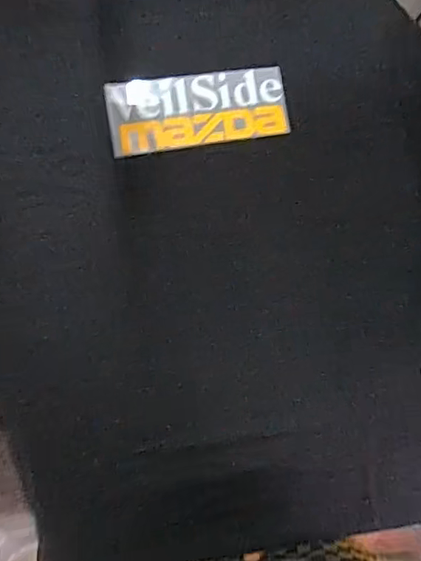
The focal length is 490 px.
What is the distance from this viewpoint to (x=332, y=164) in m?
0.494

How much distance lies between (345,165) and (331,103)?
0.063 m

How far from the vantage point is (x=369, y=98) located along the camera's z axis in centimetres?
49.1

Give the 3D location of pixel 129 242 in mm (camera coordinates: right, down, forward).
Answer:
(-79, -37, 484)

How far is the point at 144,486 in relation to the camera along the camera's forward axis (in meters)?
0.459

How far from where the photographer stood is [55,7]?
519mm

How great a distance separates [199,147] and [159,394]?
246 mm

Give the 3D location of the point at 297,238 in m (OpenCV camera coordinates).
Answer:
(0.090, -0.043, 0.503)

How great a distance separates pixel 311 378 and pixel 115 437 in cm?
19.9

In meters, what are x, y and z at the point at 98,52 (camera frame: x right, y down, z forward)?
(-0.117, -0.240, 0.515)

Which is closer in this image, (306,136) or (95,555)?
(95,555)

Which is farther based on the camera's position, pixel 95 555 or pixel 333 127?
pixel 333 127

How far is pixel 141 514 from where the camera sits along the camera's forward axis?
453 millimetres

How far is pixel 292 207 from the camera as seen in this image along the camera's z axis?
0.501 m

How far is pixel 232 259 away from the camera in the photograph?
50.2cm

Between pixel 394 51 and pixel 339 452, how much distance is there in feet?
1.339

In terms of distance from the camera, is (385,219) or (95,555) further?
(385,219)

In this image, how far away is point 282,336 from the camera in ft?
1.645

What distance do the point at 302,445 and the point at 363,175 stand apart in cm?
27.8

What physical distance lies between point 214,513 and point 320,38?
1.581 ft

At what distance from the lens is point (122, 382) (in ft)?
1.535
